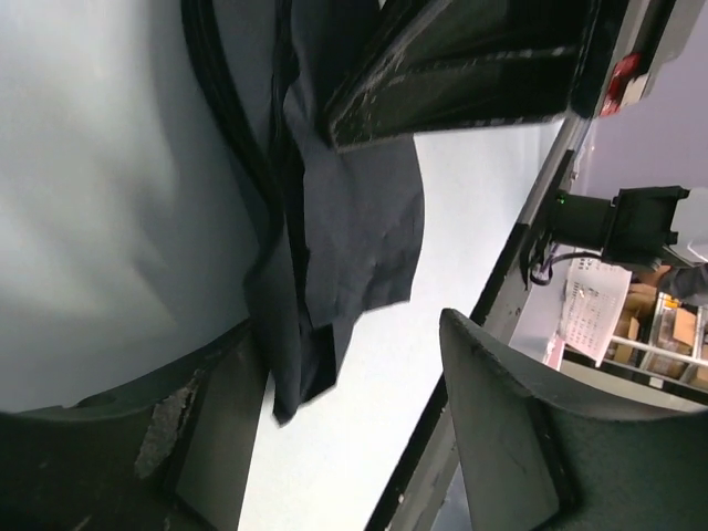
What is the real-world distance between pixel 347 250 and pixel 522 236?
34.2 centimetres

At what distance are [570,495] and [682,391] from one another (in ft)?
16.530

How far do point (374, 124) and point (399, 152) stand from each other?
0.046m

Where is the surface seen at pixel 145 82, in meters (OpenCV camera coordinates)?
(-0.049, -0.043, 0.099)

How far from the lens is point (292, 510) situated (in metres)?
0.200

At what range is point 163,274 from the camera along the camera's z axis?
0.378 ft

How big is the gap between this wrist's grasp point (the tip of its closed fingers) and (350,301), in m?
0.026

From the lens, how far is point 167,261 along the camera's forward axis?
11.5 centimetres

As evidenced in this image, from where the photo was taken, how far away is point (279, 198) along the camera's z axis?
5.29 inches

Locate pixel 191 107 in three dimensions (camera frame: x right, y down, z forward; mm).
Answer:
(-43, -41, 111)

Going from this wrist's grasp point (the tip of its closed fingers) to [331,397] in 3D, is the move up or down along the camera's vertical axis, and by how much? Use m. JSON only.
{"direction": "down", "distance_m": 0.044}

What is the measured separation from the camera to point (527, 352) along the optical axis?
0.669 meters

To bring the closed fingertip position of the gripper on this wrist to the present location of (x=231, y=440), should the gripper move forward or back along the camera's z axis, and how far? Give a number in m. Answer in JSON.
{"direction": "back", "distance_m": 0.042}

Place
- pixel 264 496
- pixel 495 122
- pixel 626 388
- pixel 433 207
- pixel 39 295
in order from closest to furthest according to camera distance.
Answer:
pixel 39 295, pixel 495 122, pixel 264 496, pixel 433 207, pixel 626 388

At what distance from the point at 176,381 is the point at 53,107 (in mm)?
60

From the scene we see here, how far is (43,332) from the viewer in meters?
0.094

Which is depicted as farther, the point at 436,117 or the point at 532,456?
the point at 436,117

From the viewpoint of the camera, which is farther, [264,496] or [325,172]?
[264,496]

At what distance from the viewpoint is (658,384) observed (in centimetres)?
408.4

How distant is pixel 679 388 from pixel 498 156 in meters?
4.803

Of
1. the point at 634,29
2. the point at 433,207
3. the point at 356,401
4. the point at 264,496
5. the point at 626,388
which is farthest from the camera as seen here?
the point at 626,388

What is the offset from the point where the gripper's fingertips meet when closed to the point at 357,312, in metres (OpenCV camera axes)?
(0.002, 0.001, 0.033)

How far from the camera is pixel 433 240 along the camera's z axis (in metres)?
0.263

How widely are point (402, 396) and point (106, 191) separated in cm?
22.8

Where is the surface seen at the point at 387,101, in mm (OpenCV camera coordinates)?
(10, -55, 141)

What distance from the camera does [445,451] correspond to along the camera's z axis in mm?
396
